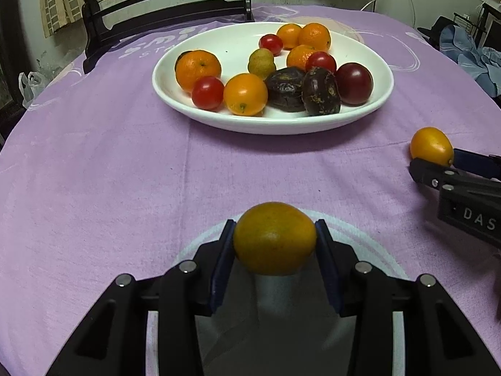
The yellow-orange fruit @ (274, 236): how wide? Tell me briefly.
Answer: The width of the yellow-orange fruit @ (274, 236) is 3.8 cm.
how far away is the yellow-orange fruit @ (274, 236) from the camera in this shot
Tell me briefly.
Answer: Along the camera's viewing axis, the yellow-orange fruit @ (274, 236) is 9.2 cm out.
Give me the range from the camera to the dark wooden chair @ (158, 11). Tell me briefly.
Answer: The z-distance from the camera to the dark wooden chair @ (158, 11) is 31.7 cm.
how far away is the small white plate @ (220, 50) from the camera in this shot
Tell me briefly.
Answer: From where the picture was taken, the small white plate @ (220, 50) is about 27.2 cm away.
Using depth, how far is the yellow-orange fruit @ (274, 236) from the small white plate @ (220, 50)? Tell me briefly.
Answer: The distance of the yellow-orange fruit @ (274, 236) from the small white plate @ (220, 50) is about 27.4 cm.
